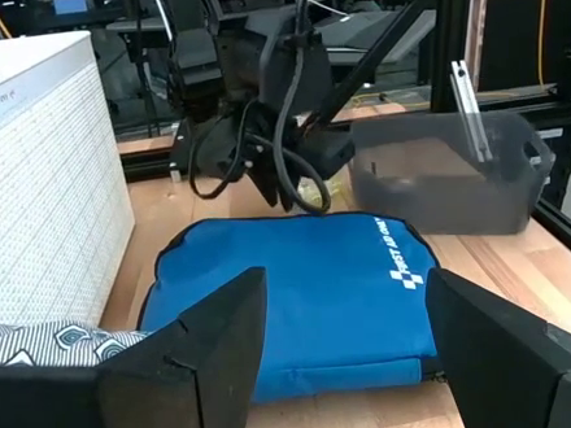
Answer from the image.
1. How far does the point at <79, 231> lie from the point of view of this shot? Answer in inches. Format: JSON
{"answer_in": 13.8}
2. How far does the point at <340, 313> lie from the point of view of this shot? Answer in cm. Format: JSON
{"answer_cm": 29.3}
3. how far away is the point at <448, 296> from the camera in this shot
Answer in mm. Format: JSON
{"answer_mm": 91}
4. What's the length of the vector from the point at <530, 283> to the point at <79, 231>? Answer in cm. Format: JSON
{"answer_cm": 39.2}
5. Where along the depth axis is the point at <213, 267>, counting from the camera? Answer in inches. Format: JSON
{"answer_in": 13.5}
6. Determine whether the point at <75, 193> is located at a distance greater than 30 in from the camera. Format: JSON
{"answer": false}
